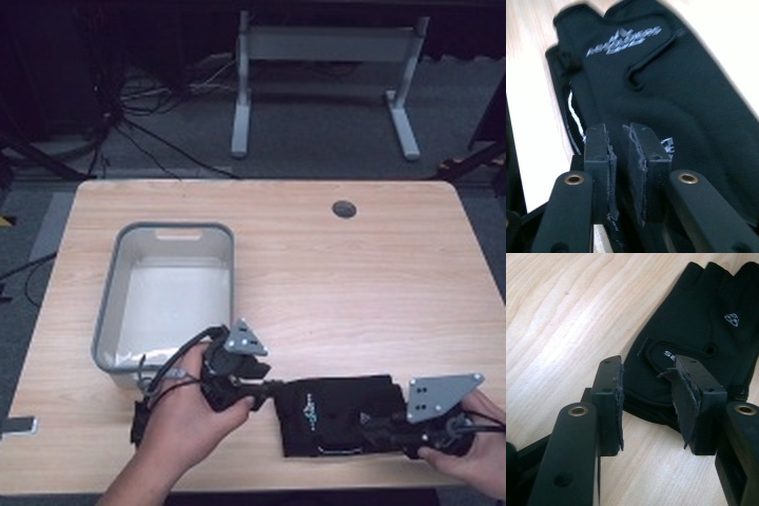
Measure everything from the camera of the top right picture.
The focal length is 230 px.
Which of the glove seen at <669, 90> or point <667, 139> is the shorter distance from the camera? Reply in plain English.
It's point <667, 139>.
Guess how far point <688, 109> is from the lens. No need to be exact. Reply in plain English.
Its depth is about 0.14 metres.
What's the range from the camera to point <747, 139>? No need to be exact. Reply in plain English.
Somewhere near 0.13 metres.
